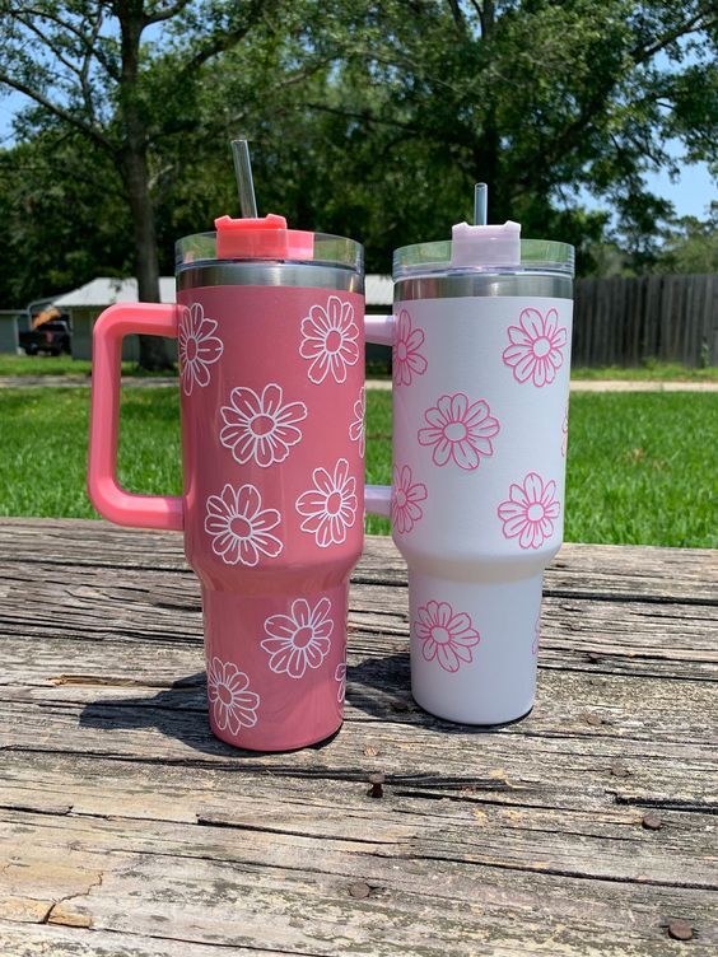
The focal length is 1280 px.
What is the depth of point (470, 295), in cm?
66.2
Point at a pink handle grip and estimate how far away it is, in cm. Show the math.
Location: (111, 418)
Edges: (121, 306), (124, 524)
Size in the image = √((124 − 121)² + (524 − 306)²) = 218 px
Real size ≈ 11.8 cm
Depth = focal length × real size ÷ size in the image = 1280 × 11.8 ÷ 218 = 69.3 cm
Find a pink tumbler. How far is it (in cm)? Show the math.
Location: (260, 465)
Edges: (245, 220), (275, 747)
Size in the image = √((275 − 245)² + (747 − 220)²) = 528 px
Real size ≈ 27.1 cm
Depth = focal length × real size ÷ size in the image = 1280 × 27.1 ÷ 528 = 65.7 cm
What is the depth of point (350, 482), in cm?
67.4
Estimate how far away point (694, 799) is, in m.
0.620
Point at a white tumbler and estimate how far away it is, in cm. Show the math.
Location: (478, 460)
Edges: (470, 723), (485, 227)
Size in the image = √((485 − 470)² + (723 − 227)²) = 496 px
Real size ≈ 26.5 cm
Depth = focal length × real size ÷ size in the image = 1280 × 26.5 ÷ 496 = 68.4 cm
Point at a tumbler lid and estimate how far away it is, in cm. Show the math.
Location: (484, 250)
Edges: (394, 253), (573, 248)
Size in the image = √((573 − 394)² + (253 − 248)²) = 179 px
Real size ≈ 9.4 cm
Depth = focal length × real size ÷ size in the image = 1280 × 9.4 ÷ 179 = 67.2 cm
